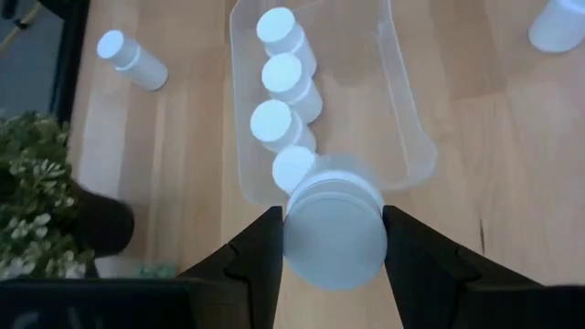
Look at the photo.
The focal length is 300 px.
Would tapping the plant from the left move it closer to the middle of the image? yes
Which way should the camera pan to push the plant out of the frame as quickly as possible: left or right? right
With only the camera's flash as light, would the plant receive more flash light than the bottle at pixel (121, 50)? yes
